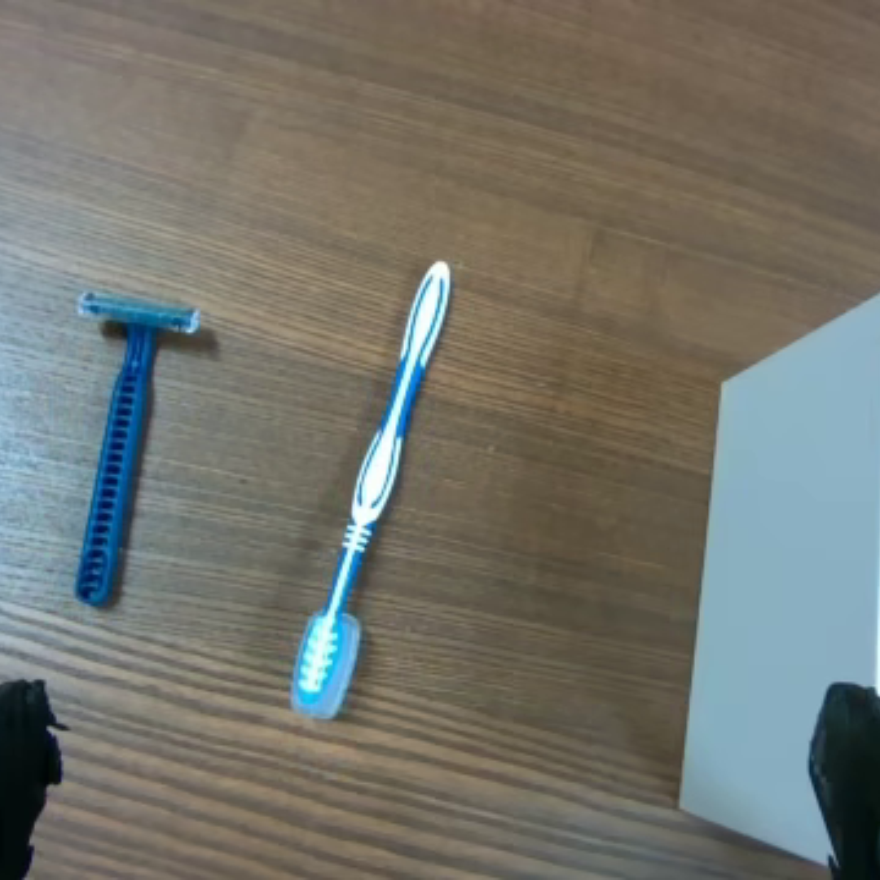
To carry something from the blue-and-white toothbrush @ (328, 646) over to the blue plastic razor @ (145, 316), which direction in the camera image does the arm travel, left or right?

left

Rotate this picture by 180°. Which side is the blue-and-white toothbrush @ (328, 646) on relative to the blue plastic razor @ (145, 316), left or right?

left

